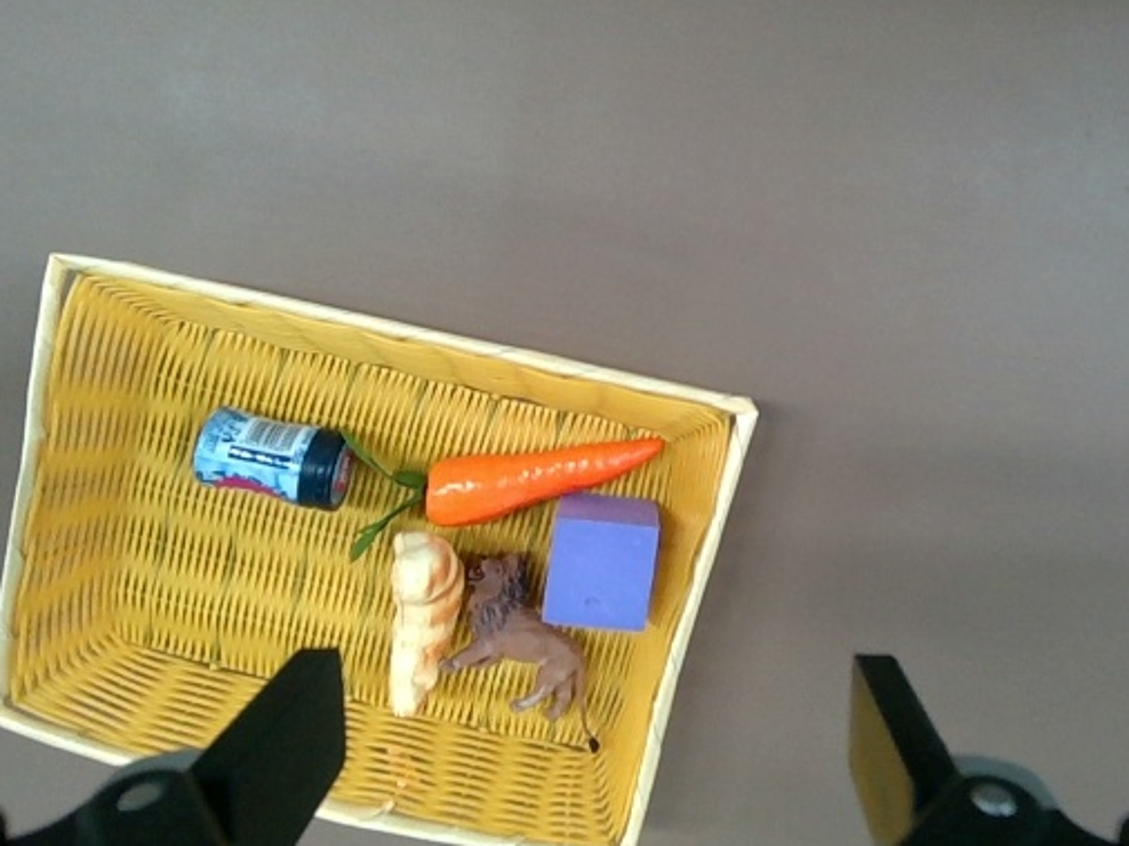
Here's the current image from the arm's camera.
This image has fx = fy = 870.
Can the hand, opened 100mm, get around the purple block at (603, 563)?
yes
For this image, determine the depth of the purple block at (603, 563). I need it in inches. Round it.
about 19in
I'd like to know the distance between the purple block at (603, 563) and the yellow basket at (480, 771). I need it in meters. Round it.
about 0.17m
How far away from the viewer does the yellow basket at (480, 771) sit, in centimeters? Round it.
about 54cm
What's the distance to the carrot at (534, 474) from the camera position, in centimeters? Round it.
about 51cm
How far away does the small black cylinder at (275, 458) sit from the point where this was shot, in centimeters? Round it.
about 49cm
